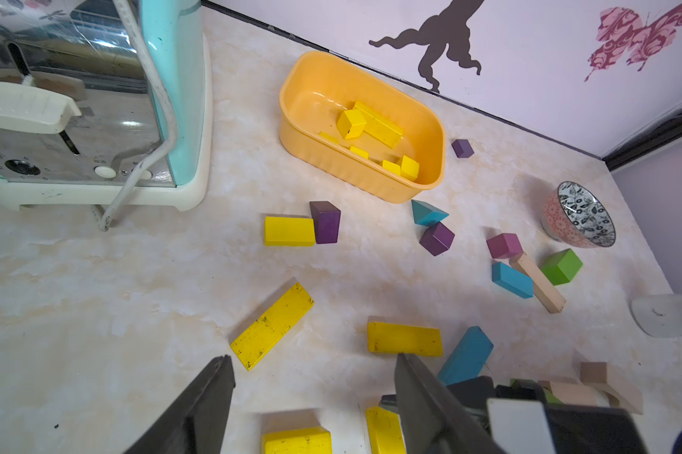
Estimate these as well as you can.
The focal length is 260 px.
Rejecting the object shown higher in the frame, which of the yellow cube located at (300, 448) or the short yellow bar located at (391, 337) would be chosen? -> the yellow cube
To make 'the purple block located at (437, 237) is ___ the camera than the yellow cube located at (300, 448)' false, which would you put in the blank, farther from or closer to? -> closer to
